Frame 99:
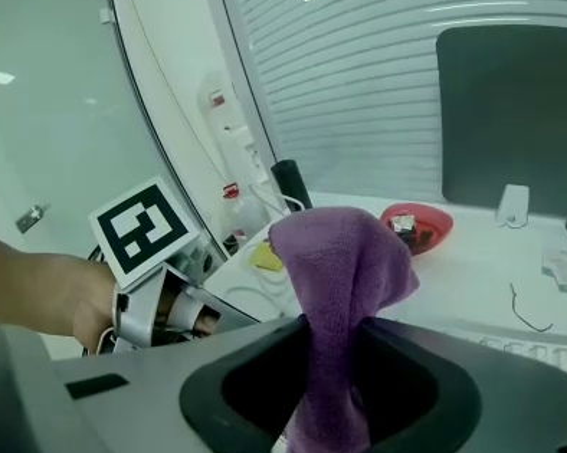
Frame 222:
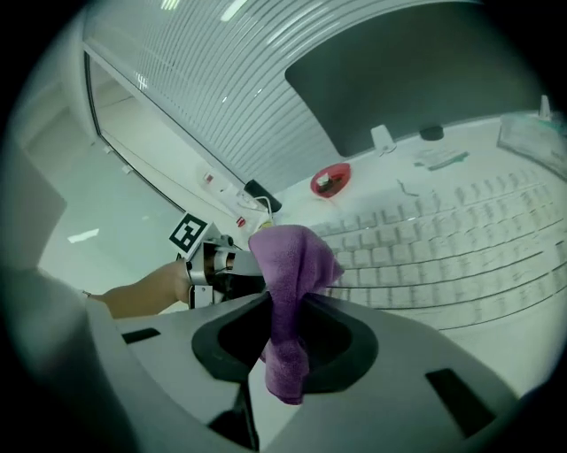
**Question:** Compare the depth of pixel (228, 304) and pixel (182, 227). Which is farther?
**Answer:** pixel (182, 227)

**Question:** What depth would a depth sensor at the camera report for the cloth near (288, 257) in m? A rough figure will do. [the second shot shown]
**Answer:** 0.10 m

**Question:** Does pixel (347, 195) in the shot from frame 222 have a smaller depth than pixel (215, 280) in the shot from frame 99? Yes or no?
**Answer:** yes

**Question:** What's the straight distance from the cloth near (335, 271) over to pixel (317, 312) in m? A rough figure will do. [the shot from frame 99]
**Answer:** 0.02 m

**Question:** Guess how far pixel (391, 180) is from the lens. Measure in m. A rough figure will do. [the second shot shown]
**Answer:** 0.19 m

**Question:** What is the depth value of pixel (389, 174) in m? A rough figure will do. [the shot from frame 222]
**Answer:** 0.20 m

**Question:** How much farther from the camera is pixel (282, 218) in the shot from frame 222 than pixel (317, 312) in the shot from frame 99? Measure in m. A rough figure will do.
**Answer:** 0.26 m

